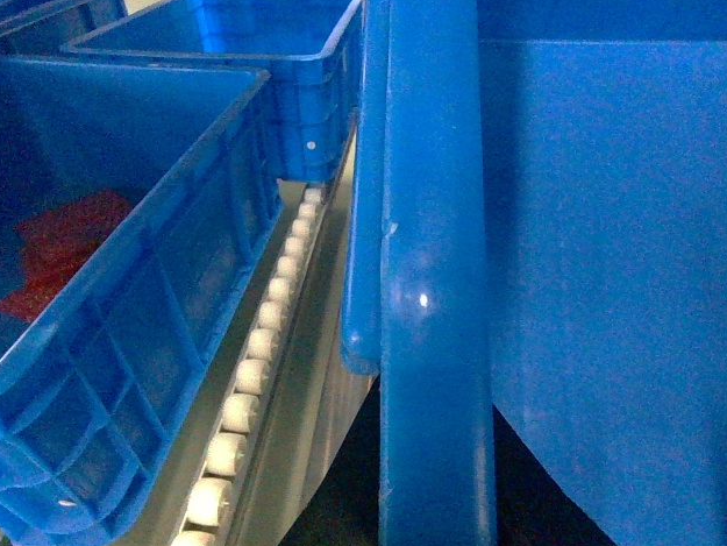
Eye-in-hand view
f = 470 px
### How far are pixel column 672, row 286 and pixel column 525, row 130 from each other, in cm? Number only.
11.0

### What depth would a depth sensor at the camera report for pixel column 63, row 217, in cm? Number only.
54.5

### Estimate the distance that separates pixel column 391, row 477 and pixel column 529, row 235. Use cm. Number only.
20.2

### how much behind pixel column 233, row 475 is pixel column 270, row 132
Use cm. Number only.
20.0

